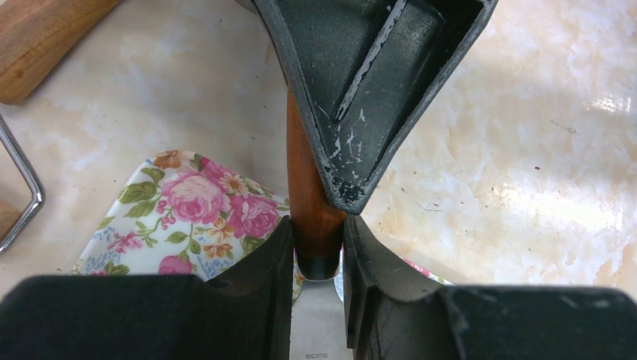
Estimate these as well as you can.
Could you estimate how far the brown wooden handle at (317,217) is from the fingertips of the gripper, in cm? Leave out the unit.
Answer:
2.2
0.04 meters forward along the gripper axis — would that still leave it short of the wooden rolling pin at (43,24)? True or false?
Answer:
true
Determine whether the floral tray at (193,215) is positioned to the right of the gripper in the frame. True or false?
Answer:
false
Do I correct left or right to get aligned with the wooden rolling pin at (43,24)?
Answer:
left
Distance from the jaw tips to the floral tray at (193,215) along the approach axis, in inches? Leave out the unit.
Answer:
0.5
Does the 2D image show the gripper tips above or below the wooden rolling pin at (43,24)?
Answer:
below
